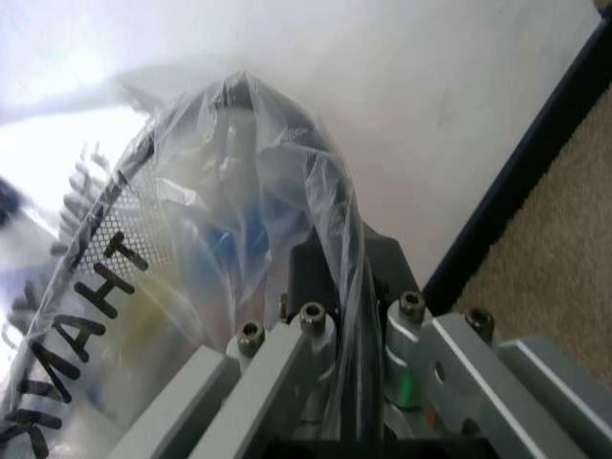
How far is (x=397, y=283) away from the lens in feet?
0.342

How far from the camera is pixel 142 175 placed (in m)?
0.175

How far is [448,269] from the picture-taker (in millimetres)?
432

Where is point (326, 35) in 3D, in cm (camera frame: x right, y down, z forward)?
(2.5, -15.8, 33.2)

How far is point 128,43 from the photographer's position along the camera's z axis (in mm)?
308

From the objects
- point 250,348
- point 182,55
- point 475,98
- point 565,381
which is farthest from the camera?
point 475,98

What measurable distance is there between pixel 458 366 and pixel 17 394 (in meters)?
0.212

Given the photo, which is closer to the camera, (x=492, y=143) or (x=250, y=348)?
(x=250, y=348)

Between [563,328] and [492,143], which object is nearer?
[563,328]

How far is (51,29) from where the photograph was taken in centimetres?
29.6

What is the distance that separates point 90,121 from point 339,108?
0.249 meters

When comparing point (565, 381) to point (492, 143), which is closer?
point (565, 381)

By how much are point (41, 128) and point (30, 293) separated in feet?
0.430

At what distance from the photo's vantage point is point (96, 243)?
18.6cm

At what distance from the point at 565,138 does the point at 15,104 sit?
2.066 ft

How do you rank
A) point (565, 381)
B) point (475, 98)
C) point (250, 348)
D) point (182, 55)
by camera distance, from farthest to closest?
point (475, 98) > point (182, 55) > point (250, 348) > point (565, 381)

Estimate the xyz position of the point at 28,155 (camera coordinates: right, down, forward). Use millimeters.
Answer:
(-271, -57, 302)

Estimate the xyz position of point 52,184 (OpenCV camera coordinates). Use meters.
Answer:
(-0.252, -0.036, 0.307)

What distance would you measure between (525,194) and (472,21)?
7.29 inches

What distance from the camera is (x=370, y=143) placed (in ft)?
1.216

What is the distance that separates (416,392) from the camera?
94mm

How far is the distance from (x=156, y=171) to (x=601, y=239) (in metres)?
0.426

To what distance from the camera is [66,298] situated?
0.180m
